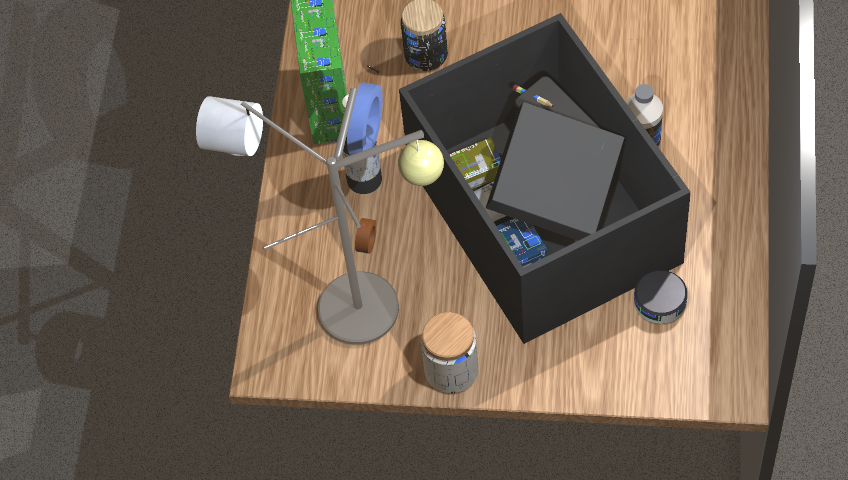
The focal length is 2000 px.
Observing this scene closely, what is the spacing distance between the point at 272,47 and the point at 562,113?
4.035ft

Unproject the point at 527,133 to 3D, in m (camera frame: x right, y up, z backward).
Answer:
(0.162, 0.167, -3.141)

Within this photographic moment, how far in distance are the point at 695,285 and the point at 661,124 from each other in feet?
0.925

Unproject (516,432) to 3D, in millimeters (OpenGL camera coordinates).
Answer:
(176, -367, -3815)

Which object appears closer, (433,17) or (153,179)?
(433,17)

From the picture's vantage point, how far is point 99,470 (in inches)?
150.74

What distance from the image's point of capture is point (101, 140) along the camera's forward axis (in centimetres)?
422.1

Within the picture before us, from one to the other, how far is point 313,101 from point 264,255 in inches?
10.58

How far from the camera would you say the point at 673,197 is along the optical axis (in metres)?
3.082

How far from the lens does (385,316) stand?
3.242m

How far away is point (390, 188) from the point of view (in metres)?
3.383

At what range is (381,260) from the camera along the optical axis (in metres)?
3.312

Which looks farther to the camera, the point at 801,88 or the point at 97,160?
the point at 97,160

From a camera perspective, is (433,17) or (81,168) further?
(81,168)

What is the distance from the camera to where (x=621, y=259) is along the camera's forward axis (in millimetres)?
3150

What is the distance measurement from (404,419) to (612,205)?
0.737m

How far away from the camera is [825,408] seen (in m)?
3.801
